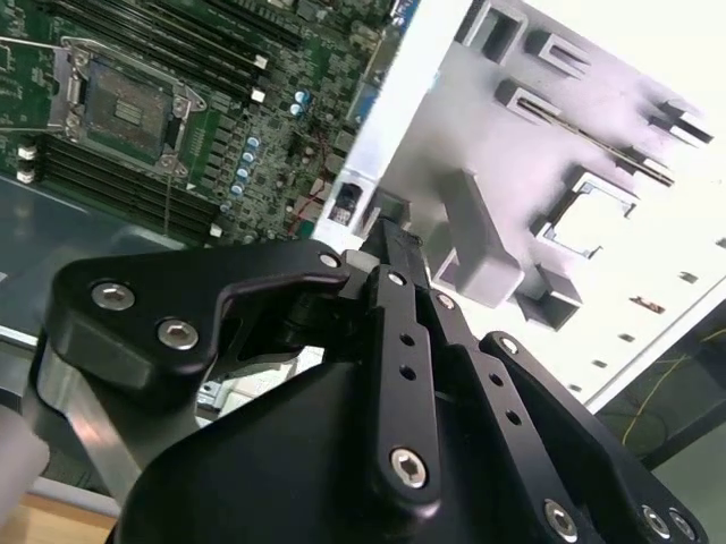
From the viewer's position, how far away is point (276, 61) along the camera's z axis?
0.306m

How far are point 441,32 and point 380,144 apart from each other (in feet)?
0.151

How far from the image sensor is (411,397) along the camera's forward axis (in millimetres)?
76

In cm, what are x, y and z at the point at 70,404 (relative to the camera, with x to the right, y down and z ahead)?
(-4.7, 2.2, 7.2)

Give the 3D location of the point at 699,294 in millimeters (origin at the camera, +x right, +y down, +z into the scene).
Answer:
(315, 23, 413)

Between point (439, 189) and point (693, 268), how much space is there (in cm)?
24.7

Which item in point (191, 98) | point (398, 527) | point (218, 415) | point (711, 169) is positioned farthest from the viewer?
point (711, 169)

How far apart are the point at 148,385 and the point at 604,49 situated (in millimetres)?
353

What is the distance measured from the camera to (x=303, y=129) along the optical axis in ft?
1.081

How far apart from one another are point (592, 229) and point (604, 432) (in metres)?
0.306

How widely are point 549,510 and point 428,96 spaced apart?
0.309 meters

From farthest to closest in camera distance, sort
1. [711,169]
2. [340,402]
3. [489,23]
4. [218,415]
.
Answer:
[711,169], [489,23], [218,415], [340,402]

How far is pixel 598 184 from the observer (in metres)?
0.344

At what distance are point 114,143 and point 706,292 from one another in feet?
1.735

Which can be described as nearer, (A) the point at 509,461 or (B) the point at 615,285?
(A) the point at 509,461

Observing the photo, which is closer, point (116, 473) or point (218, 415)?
point (116, 473)

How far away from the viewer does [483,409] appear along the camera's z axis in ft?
0.274

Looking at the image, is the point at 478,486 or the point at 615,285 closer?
the point at 478,486

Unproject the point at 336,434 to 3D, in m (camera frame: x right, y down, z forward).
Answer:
(-0.004, 0.027, 0.072)

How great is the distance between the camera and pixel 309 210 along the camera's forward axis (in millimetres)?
332

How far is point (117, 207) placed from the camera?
14.51 inches

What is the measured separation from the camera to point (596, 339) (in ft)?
1.470

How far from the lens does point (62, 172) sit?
35.3 cm
